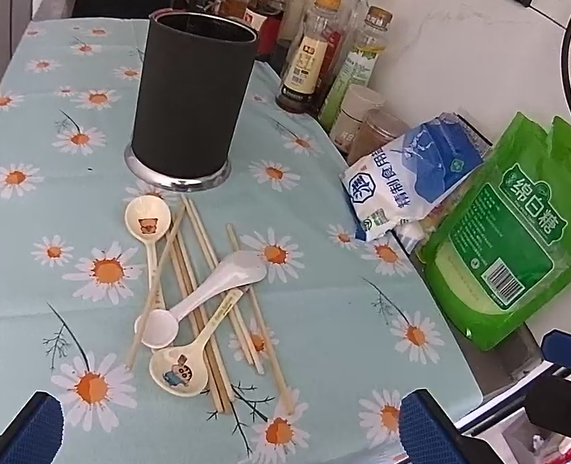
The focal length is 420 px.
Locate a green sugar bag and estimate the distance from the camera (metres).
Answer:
(524,233), 0.359 metres

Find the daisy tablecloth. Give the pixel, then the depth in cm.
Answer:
[30,260], 30.1 cm

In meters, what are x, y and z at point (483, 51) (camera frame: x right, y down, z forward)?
(0.238, -0.217, 0.424)

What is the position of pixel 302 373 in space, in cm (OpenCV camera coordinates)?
(1.5, 11.0, 31.4)

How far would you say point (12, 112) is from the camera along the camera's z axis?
0.439 metres

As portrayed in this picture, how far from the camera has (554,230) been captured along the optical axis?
334 millimetres

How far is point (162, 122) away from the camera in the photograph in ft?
1.245

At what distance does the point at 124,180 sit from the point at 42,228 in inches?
4.12

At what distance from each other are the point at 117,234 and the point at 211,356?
144 millimetres

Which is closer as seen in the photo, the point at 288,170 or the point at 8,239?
the point at 8,239

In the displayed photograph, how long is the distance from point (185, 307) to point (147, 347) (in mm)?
42

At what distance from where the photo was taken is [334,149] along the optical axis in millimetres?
576

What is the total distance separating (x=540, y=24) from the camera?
34.7 centimetres

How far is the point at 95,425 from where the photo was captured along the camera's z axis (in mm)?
230

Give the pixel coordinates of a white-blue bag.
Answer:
[409,172]

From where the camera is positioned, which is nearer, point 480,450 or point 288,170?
point 480,450

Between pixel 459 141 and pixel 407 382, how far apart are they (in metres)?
0.267

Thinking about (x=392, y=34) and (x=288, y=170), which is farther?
(x=392, y=34)

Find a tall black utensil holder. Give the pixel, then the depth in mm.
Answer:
(191,96), 359 mm

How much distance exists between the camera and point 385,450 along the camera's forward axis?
312 millimetres

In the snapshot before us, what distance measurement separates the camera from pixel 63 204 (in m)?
0.358
